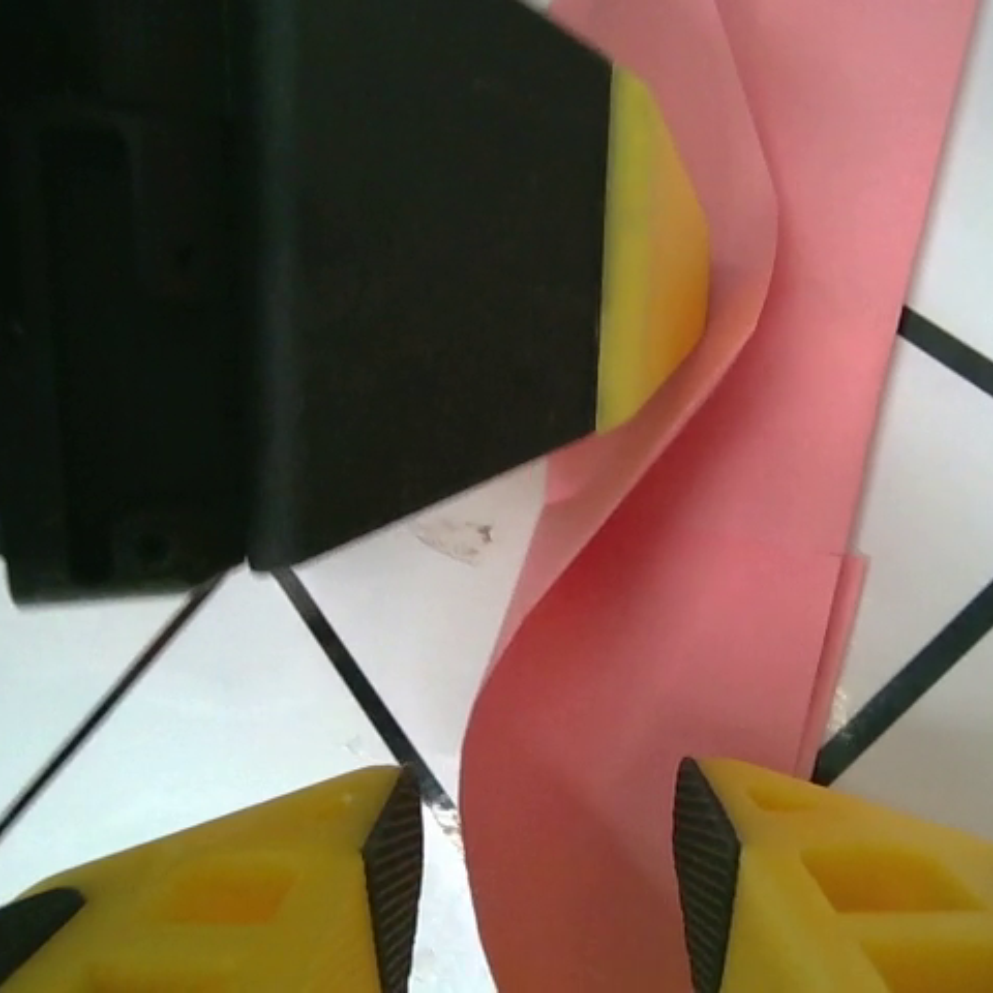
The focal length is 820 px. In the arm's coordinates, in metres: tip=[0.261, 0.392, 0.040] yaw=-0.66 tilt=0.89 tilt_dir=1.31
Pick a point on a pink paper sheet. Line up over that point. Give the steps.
Pink paper sheet: at (681, 615)
Going straight down, the gripper lands at: (625, 803)
Error right in the picture ≈ 0.010 m
Error up in the picture ≈ 0.025 m
Picture right, in the arm's axes = (cos(yaw), sin(yaw)) = (cos(-0.66), sin(-0.66)) = (0.790, -0.613)
Picture up, in the arm's axes = (-sin(yaw), cos(yaw)) = (0.613, 0.790)
Move = error right × picture right + error up × picture up = 0.010 × (0.790, -0.613) + 0.025 × (0.613, 0.790) = (0.023, 0.014) m
New position = tip + move = (0.261, 0.392) + (0.023, 0.014) = (0.284, 0.406) m
Distance to move = √(0.023² + 0.014²) = 0.027 m
Lined up to begin with (within 0.02 m)? 0.027 ≥ 0.02, so no
